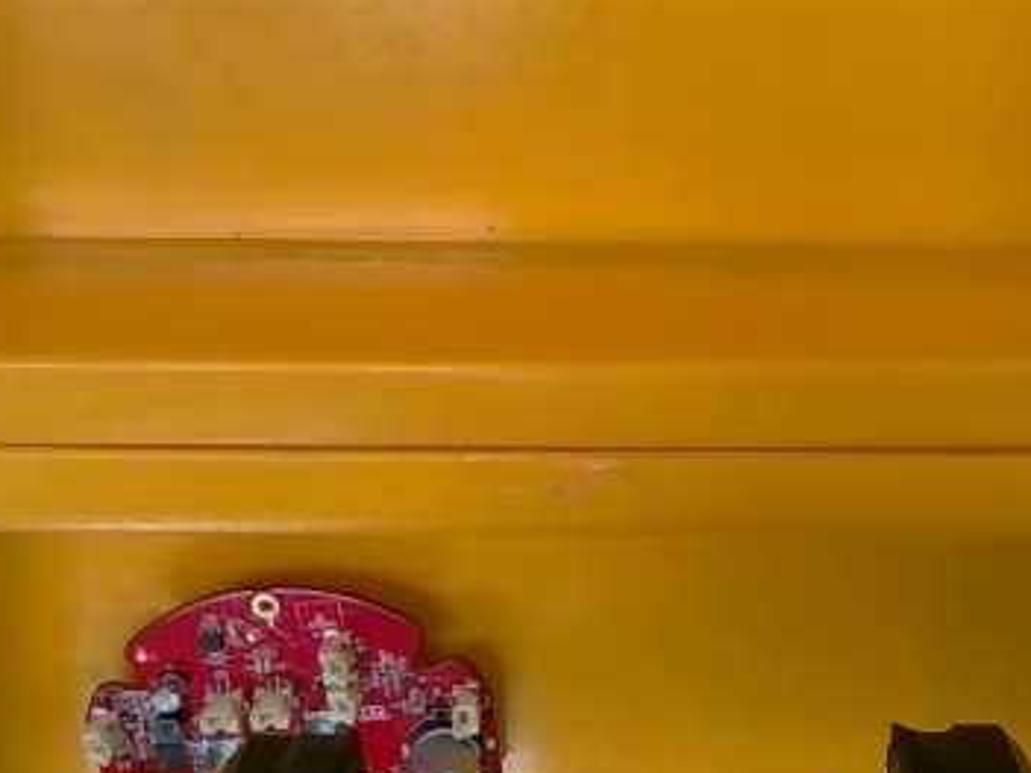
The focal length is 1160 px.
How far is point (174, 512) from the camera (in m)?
0.192
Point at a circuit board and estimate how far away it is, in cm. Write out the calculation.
Pixel: (195, 683)
Edge pixels: (89, 715), (492, 715)
Size in the image = 492 − 89 = 403 px
Actual size ≈ 8.9 cm
Depth = focal length × actual size / size in the image = 1160 × 8.9 / 403 = 25.6 cm
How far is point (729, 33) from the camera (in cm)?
24.2
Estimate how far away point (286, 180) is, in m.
0.245
